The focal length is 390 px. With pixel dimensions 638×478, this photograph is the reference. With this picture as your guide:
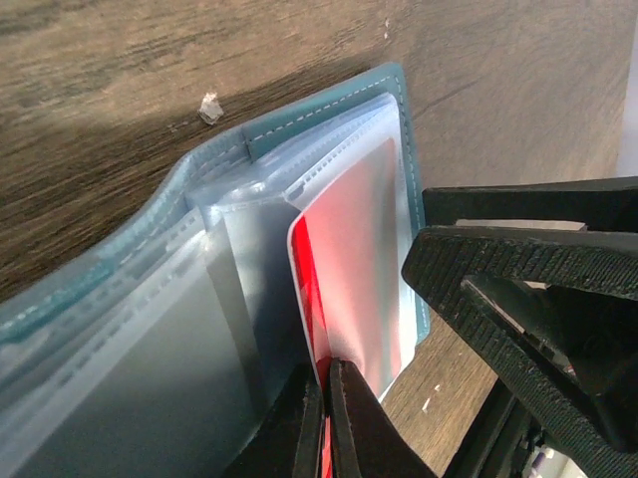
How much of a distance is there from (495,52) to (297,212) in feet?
0.453

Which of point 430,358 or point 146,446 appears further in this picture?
point 430,358

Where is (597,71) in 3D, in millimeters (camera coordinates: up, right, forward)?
(128, 205, 289)

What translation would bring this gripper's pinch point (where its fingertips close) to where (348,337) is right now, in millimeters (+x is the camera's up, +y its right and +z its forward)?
(10, 6, 9)

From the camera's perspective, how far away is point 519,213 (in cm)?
12.9

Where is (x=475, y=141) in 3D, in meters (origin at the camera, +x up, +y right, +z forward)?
(0.043, 0.064, 0.165)

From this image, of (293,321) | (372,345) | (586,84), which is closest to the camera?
(293,321)

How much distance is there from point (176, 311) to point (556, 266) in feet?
0.262

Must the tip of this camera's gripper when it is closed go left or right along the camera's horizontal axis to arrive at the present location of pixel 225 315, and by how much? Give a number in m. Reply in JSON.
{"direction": "left", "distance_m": 0.021}

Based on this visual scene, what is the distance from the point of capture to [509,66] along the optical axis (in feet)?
0.576

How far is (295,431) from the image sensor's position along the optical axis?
0.198ft

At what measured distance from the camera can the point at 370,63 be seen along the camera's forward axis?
0.357 feet

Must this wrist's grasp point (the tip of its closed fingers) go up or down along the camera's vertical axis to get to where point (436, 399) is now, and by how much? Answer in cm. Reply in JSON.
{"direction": "down", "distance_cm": 4.3}

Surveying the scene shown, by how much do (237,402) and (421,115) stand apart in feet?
0.345

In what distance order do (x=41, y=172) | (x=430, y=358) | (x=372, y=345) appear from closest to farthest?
(x=41, y=172) → (x=372, y=345) → (x=430, y=358)

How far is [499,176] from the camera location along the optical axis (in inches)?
7.57

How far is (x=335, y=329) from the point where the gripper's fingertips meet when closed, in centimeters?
1.4

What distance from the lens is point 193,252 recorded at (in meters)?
0.074

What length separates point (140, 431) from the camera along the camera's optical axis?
0.073m

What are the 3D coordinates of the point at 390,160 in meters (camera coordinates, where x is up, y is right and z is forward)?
(0.022, 0.018, 0.105)

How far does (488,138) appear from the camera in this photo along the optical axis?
17.4 cm

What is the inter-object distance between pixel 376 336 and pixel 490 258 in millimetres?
43

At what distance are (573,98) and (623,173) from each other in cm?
27.1

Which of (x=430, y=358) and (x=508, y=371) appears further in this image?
(x=430, y=358)

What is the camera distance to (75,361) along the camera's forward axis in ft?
0.211

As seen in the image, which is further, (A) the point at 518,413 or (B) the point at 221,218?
(A) the point at 518,413

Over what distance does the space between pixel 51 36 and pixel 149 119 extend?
0.058 ft
